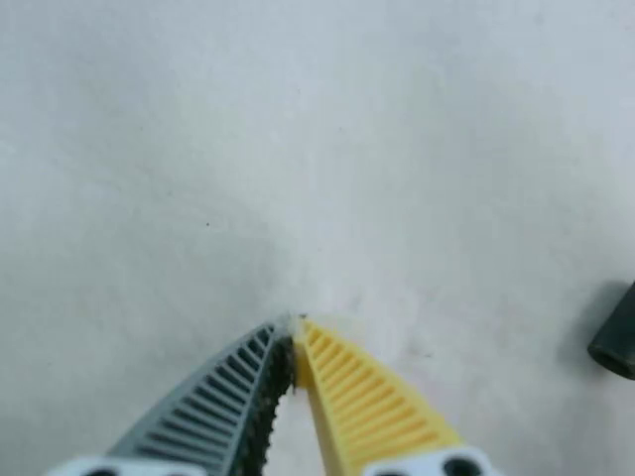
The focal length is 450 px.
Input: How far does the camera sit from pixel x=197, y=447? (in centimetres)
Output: 8.2
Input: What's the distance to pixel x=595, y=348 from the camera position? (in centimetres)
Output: 15.2
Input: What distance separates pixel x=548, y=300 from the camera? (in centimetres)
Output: 16.5
